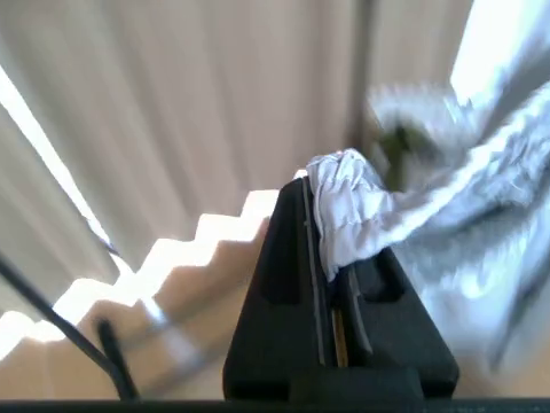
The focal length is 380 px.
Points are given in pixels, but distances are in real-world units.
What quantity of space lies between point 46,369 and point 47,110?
0.683 m

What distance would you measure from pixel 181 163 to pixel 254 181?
267mm

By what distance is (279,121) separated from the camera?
3.491 ft

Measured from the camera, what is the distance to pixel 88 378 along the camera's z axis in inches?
38.46

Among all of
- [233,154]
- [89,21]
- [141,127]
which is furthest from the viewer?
[233,154]

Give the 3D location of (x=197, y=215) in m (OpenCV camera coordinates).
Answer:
(-0.234, 0.025, 1.144)

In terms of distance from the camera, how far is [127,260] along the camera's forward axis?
1098 millimetres

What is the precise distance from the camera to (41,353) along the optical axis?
1028 millimetres

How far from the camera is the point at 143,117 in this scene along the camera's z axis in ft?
2.786

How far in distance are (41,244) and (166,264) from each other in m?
0.341

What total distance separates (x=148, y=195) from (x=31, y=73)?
1.284 ft

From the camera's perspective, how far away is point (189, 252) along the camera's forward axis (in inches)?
47.45

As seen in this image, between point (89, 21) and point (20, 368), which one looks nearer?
point (89, 21)

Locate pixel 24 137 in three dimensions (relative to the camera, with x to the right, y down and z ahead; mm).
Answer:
(-485, -135, 742)

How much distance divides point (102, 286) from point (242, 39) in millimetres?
796

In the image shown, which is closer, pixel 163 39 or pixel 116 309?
pixel 163 39

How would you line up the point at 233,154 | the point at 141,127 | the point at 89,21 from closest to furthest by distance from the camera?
the point at 89,21, the point at 141,127, the point at 233,154

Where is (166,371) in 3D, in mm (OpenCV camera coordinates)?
(-278, 421, 972)

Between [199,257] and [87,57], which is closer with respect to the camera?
[87,57]

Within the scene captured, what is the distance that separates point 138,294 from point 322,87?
31.98 inches

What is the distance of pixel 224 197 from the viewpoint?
3.749ft

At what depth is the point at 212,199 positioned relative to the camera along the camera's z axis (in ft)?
3.712

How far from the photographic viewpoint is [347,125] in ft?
4.087
